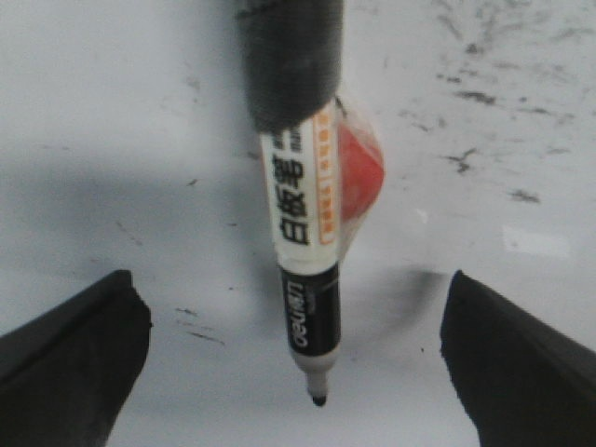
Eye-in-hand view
Camera-to-pixel 471,399 range?
A: 0.460 metres B: 0.271 metres C: 0.094 metres D: 0.160 metres
Answer:
C
Say which is more distant from the camera: pixel 310,408 or pixel 561,237.
A: pixel 310,408 B: pixel 561,237
Answer:
A
How far is pixel 561,237 from pixel 387,198?
A: 0.047 metres B: 0.069 metres
Answer:
A
At what distance from the camera does pixel 146,243 appear?
A: 1.381 metres B: 0.142 metres C: 0.303 metres D: 0.646 metres
Answer:
B
What distance separates pixel 310,408 from pixel 146,243?
A: 0.405 metres B: 0.202 metres C: 0.813 metres D: 0.101 metres
Answer:
D
Work out how far pixel 387,198 is from the camera's viewpoint.
A: 0.068 metres B: 0.386 metres C: 0.122 metres D: 0.217 metres
Answer:
C
